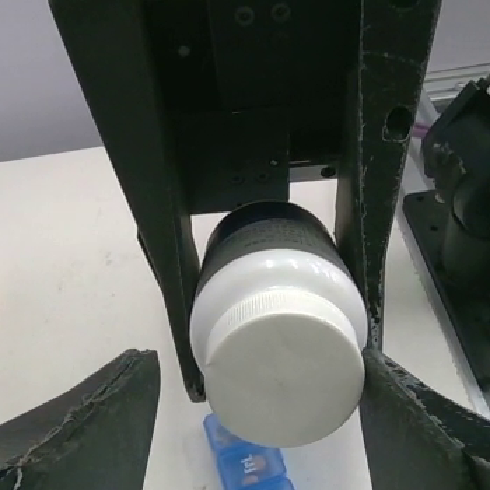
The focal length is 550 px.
how wide the white bottle is?
(A) 0.048 metres (B) 0.024 metres
(A) 0.048 metres
what depth is the white bottle at
(A) 0.065 metres (B) 0.126 metres (C) 0.247 metres
(B) 0.126 metres
